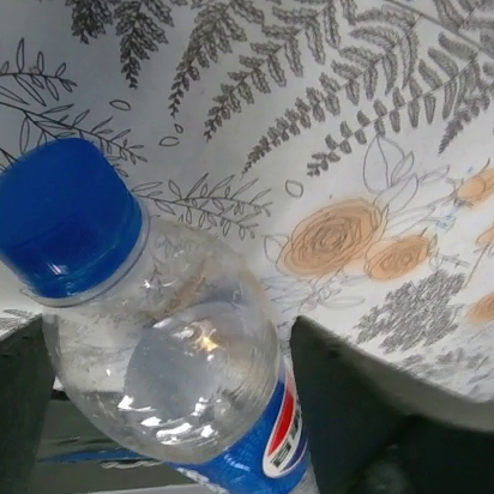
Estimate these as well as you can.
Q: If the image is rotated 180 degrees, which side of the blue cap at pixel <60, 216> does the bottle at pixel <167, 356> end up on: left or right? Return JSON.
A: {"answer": "left"}
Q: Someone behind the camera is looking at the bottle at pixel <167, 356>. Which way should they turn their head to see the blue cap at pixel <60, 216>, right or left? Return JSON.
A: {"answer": "left"}
